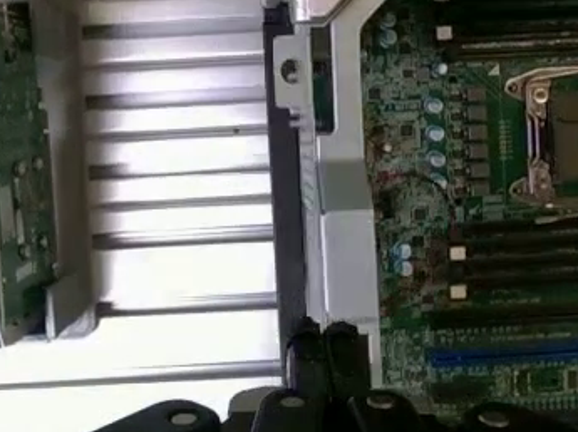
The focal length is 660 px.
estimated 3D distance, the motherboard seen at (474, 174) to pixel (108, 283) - 8 in.
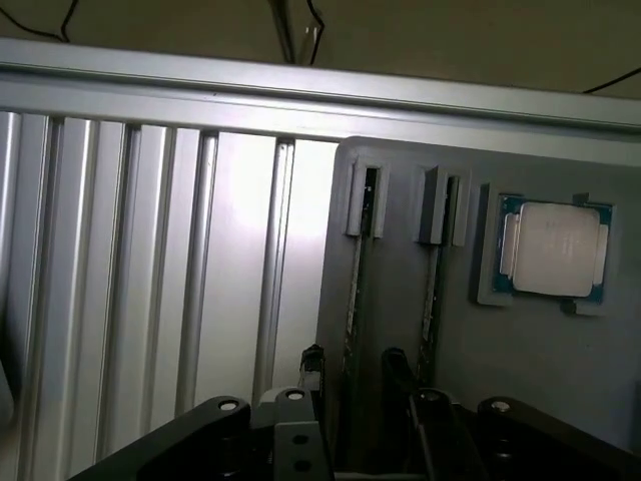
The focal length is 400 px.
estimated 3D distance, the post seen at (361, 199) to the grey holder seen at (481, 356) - 4 in.
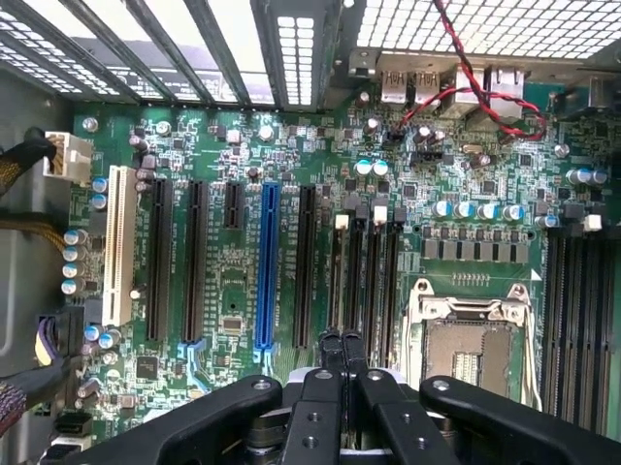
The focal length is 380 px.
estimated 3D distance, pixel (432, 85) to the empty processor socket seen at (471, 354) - 6 in.
